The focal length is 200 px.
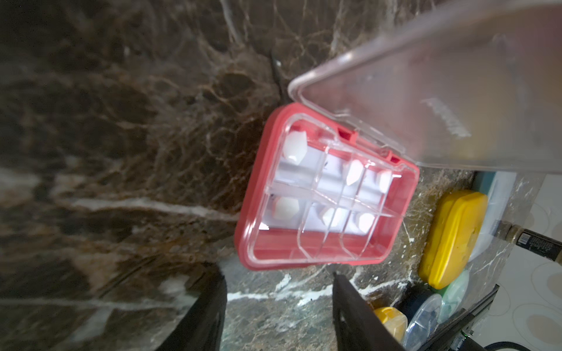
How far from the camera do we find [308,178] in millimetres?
95

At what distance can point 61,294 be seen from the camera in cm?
6.7

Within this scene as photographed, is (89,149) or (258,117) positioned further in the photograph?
(258,117)

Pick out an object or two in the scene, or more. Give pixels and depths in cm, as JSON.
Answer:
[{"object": "red pillbox", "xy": [325, 194], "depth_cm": 10.1}]

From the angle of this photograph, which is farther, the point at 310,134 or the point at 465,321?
the point at 465,321

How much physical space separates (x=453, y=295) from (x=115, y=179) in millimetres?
371

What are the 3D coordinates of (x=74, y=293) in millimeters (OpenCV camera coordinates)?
(-71, 38, 68)

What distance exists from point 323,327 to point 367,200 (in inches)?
4.18

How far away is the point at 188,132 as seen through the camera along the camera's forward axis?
0.239 ft

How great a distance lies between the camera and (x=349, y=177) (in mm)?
103

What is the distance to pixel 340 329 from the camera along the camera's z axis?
0.279ft

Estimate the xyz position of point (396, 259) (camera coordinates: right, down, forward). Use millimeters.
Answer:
(113, 74, 187)

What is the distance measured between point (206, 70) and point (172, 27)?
0.047 ft

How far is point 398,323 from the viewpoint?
180 millimetres

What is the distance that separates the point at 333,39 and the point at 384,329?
11.1cm

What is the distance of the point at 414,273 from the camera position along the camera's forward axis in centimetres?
22.0

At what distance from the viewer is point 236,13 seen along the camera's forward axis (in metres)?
0.071

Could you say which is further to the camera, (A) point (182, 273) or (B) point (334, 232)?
(B) point (334, 232)
